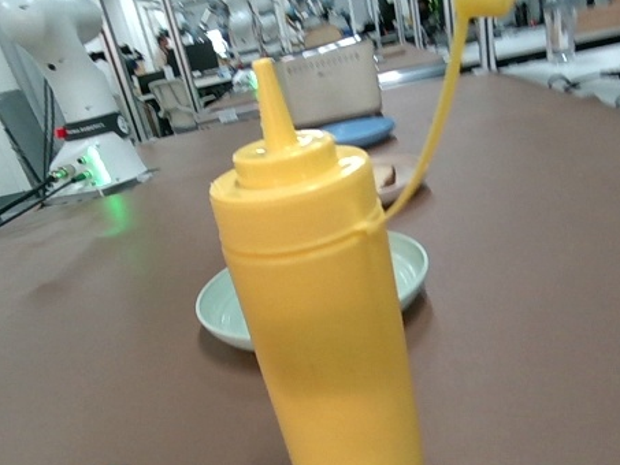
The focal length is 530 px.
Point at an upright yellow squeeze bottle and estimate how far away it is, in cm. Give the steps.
Position in the image: (325, 357)
Opposite edges: (244, 312), (394, 272)
Span in pixels = √((394 - 244)² + (312 - 272)²) = 155 px
Actual span ≈ 5.9 cm
Distance from the camera = focal length × actual span / span in pixels = 530 × 5.9 / 155 = 20.2 cm
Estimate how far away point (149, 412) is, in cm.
36.5
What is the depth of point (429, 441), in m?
0.29
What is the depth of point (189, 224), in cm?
76.7
